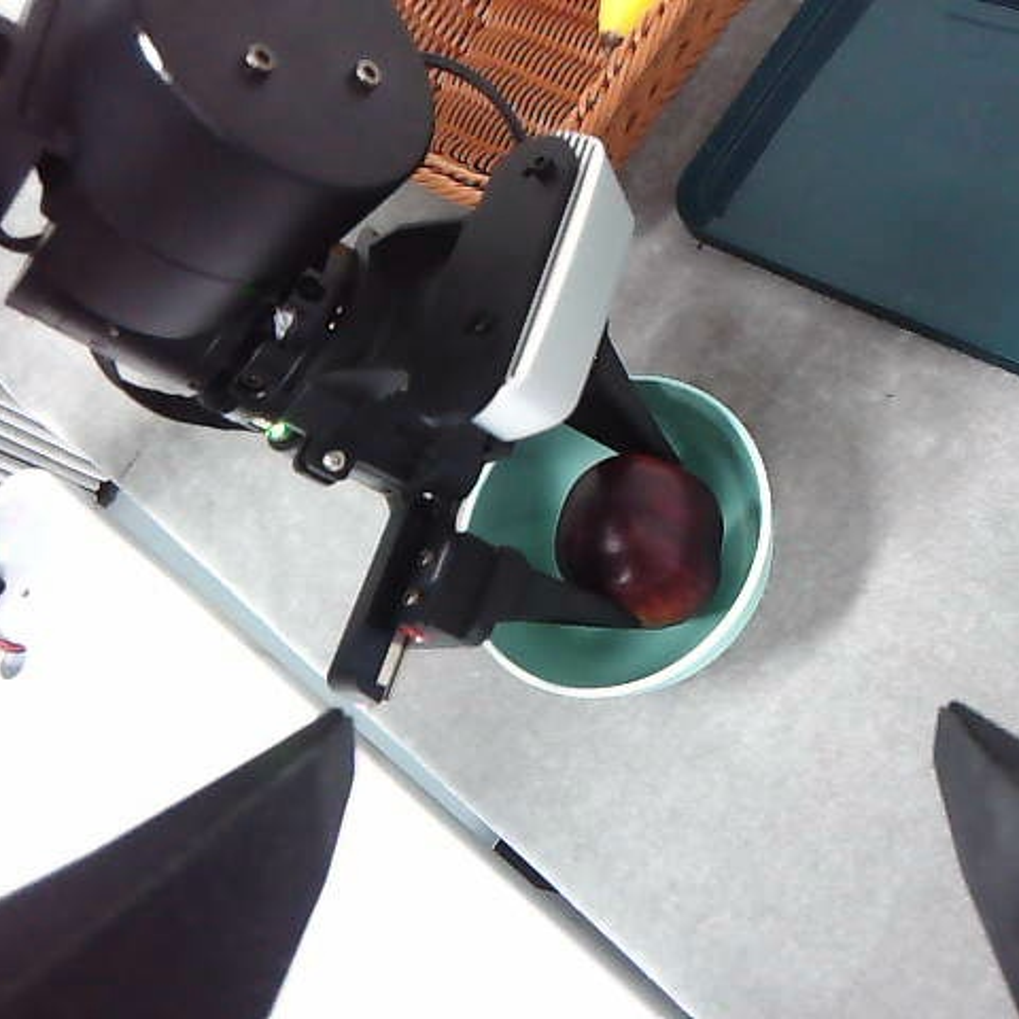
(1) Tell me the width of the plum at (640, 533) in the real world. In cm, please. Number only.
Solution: 5.9
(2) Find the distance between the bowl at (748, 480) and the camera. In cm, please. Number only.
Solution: 33.2
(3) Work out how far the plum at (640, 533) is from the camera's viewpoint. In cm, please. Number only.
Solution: 30.7
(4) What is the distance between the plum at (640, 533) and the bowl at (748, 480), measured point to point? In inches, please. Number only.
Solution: 1.9
